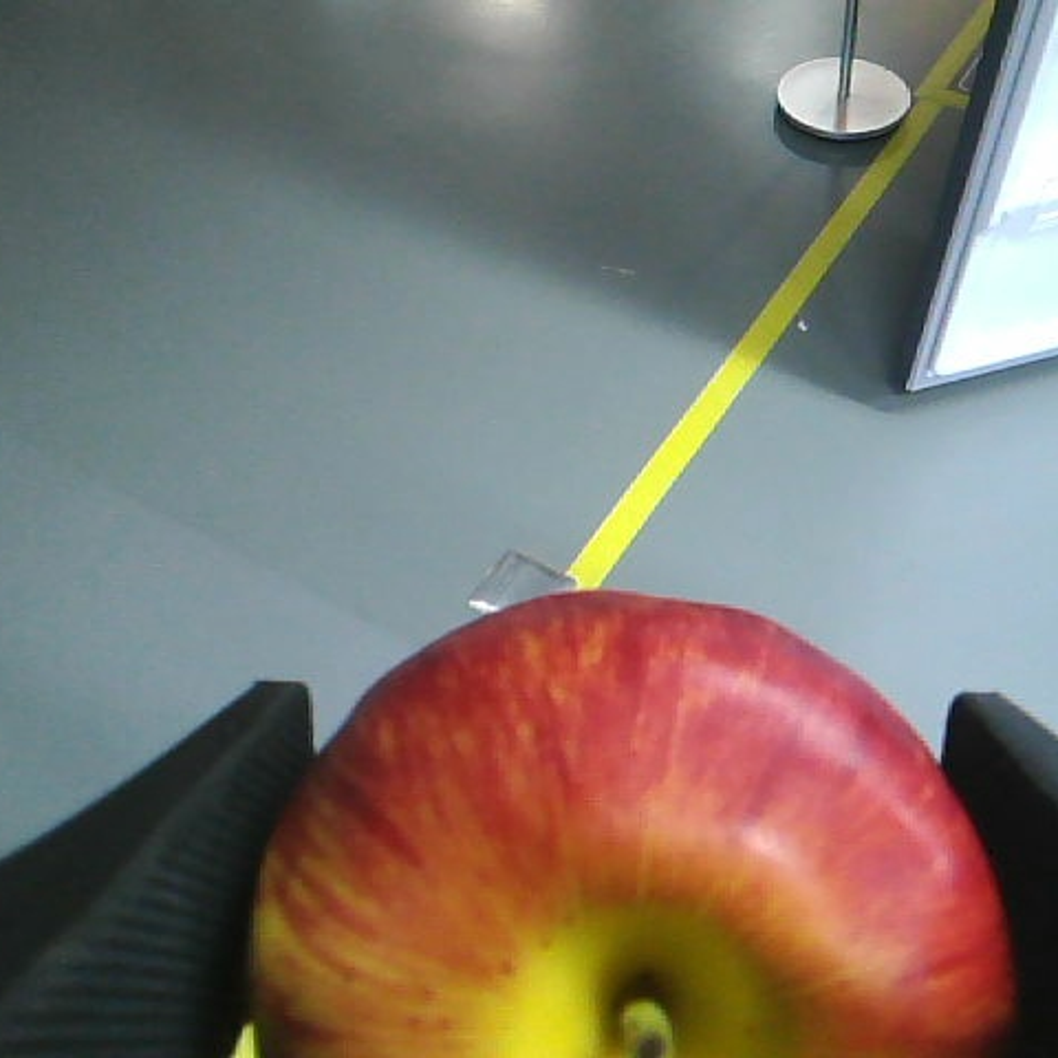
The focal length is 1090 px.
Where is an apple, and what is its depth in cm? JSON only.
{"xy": [620, 825], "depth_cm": 9.2}
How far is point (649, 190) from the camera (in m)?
2.12
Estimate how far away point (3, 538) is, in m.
1.61
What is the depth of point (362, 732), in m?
0.10
